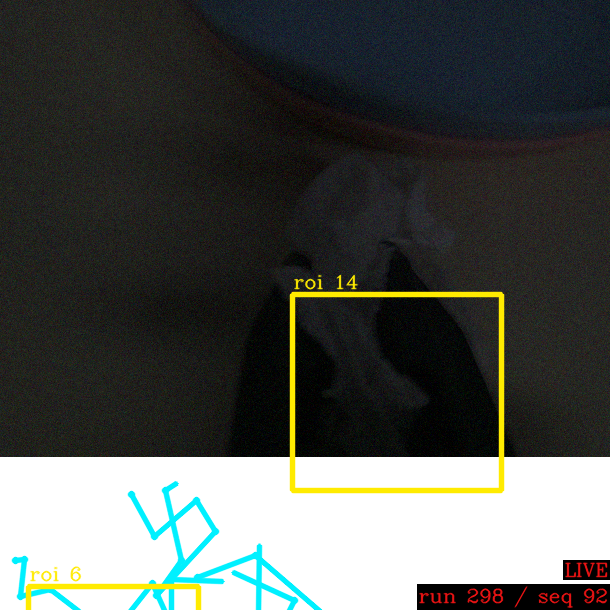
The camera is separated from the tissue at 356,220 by 7.6 centimetres.
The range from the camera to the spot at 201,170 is 12.5 centimetres.
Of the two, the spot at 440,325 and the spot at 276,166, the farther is the spot at 276,166.
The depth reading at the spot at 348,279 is 6.9 centimetres.
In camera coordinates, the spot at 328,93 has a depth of 8.7 centimetres.
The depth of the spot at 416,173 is 8.4 centimetres.
